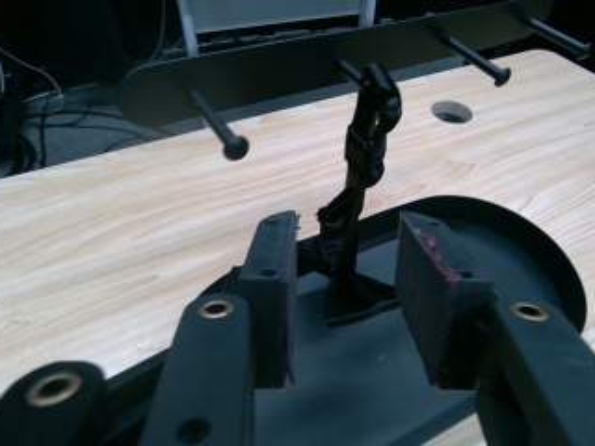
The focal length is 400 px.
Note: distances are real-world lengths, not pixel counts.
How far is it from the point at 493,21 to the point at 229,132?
0.17m

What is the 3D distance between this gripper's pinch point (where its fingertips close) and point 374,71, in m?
0.08

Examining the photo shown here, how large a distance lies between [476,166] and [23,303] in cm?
42.2

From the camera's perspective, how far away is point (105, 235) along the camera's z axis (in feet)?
1.13

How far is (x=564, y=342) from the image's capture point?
0.06 meters

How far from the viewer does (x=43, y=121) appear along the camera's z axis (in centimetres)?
147.9

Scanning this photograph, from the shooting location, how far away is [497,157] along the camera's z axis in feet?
1.39

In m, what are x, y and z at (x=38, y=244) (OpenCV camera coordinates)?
(-0.215, 0.018, 0.337)

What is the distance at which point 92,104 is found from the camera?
1.57 meters

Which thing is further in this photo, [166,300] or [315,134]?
[315,134]

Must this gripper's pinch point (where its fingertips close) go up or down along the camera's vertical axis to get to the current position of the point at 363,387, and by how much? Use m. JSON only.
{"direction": "down", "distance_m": 0.101}

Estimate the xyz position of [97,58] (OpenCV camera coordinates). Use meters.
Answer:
(-0.688, -0.567, 1.393)

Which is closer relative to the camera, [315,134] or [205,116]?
[205,116]

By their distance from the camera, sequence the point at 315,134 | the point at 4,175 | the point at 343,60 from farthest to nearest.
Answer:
1. the point at 4,175
2. the point at 315,134
3. the point at 343,60

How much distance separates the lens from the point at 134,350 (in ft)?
0.91

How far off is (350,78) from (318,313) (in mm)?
180

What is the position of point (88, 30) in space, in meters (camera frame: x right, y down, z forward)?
(-0.683, -0.630, 1.322)

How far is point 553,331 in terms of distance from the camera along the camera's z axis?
0.06 m

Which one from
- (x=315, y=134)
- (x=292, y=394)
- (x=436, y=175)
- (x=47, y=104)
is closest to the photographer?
(x=292, y=394)

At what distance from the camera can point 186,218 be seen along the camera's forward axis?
359mm

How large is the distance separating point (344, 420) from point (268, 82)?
20.2 cm

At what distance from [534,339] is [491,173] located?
386 millimetres

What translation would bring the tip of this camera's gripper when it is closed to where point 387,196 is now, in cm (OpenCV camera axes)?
(7.3, -3.2, 26.9)

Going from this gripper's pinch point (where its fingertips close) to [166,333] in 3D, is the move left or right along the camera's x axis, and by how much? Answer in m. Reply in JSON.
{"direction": "left", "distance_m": 0.106}

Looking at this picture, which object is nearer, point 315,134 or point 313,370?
point 313,370

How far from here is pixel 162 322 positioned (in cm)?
29.3

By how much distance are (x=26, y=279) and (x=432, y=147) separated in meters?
0.39
